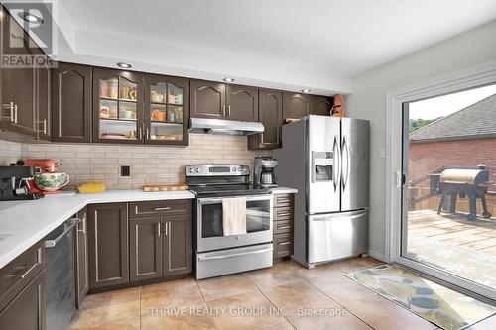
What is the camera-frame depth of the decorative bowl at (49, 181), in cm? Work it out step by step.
Opposite edges: (33, 181), (69, 179)
Physical span parallel to the image plane ≈ 33.6 cm
Span in pixels = √((69 - 33)² + (181 - 179)²) = 36 px
Focal length ≈ 260 px
Depth = focal length × physical span / span in pixels = 260 × 33.6 / 36 = 242.7 cm
